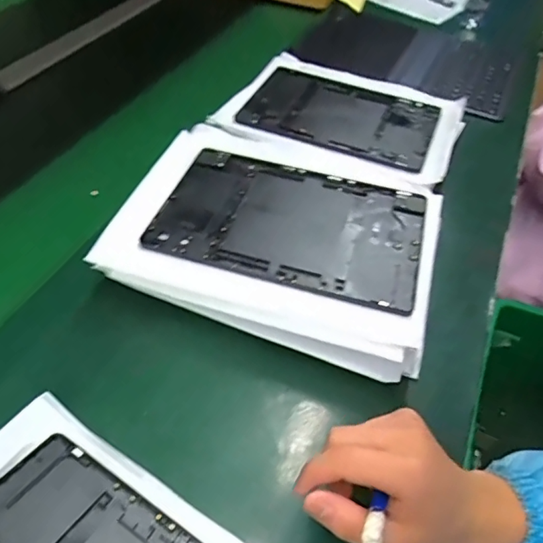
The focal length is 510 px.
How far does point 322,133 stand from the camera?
616mm

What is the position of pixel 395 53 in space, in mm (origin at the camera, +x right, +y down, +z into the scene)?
(236, -415, 973)

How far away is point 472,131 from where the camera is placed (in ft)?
2.353

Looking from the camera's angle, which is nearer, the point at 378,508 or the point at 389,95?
the point at 378,508

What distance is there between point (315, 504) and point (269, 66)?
2.040 ft

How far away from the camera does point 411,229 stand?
472 mm

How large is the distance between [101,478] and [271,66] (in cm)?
59.0

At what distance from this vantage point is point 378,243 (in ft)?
1.506

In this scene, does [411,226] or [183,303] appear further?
[411,226]

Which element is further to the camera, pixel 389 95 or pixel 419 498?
pixel 389 95

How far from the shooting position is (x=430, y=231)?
0.478m

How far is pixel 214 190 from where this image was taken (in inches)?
19.51

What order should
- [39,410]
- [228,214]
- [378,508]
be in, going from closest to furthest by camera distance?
[378,508] → [39,410] → [228,214]

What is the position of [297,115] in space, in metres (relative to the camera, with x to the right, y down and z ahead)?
(0.032, -0.198, 0.647)

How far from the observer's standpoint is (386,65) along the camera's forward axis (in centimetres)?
102.8

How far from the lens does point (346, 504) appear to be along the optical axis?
0.290 m

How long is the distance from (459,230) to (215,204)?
0.266 meters

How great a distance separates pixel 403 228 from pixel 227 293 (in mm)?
179

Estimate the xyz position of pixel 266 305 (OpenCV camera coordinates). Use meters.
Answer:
(-0.004, 0.028, 0.412)

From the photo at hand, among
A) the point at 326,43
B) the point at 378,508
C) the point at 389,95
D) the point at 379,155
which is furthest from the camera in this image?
the point at 326,43

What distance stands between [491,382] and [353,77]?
1.662ft

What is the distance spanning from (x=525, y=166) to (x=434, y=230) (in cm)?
29.6

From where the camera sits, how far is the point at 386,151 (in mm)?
605
